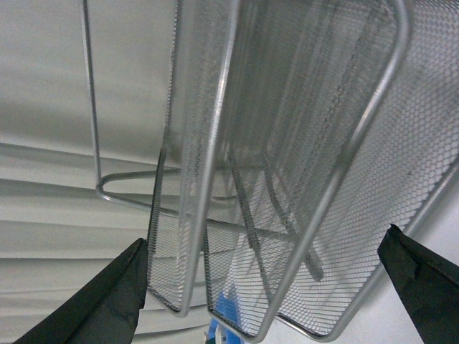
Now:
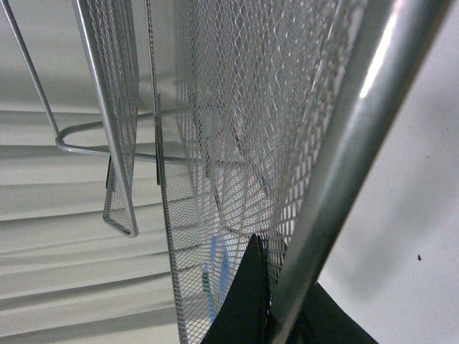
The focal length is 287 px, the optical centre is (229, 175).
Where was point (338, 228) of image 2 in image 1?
on the gripper
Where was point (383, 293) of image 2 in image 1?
out of view
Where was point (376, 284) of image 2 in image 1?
out of view
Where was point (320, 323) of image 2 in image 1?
on the gripper
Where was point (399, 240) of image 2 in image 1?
out of view
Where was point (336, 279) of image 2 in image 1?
out of view
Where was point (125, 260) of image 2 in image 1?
hidden
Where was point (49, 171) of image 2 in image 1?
[70, 212]
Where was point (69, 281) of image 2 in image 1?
hidden
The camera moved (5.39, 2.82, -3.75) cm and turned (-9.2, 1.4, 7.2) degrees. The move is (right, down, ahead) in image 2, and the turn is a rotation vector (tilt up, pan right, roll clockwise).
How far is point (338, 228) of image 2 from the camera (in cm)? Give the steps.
Match in image 1: it moves with the camera, so can't triangulate
Depth by eye ≈ 6.2 cm
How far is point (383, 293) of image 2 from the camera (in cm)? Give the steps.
Match in image 1: out of view, so can't triangulate
Depth by eye ≈ 17.6 cm
